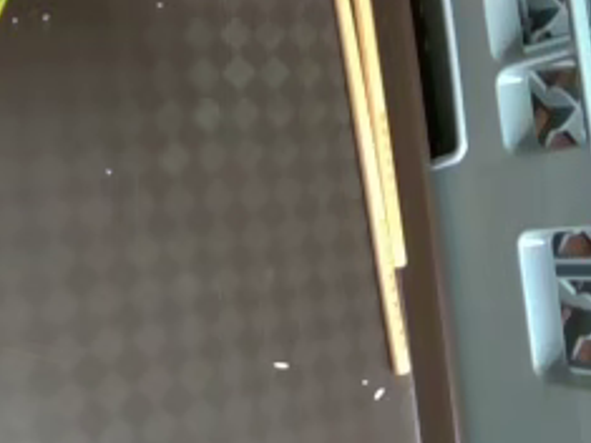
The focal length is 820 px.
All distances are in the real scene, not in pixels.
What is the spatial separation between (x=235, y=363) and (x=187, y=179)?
79mm

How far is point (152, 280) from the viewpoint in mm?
326

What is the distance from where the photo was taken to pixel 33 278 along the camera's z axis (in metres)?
0.302

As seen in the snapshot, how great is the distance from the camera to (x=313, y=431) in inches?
14.29

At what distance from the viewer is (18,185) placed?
0.300 m

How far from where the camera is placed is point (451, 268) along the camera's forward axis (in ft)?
1.281

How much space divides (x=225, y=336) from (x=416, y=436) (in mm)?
110

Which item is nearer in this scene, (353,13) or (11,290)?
(11,290)

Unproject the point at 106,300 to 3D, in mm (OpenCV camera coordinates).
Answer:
(-74, 31, 317)

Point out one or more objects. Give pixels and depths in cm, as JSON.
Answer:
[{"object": "brown tray", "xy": [144, 275], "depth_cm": 32.5}]

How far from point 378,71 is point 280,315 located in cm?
12.2

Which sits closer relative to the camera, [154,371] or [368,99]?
[154,371]

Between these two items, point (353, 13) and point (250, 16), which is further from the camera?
point (353, 13)

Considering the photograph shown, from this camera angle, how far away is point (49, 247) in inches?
12.02

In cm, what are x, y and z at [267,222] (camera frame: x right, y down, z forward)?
(-1.3, 0.0, 35.5)

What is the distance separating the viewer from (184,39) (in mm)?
339

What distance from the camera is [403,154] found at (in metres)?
0.388

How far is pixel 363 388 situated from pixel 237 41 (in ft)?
0.539
